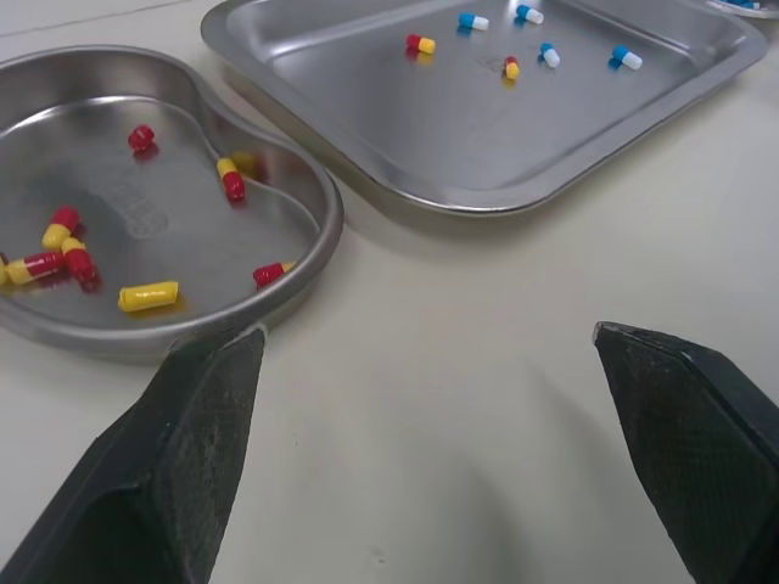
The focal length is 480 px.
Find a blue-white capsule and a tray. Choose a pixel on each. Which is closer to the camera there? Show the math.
Blue-white capsule: at (621, 54), depth ≈ 30.8 cm
Tray: at (158, 215), depth ≈ 18.0 cm
Depths: 18.0 < 30.8
Closer: tray
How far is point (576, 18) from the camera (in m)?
0.352
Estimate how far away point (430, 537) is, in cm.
12.3
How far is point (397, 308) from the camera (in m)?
0.166
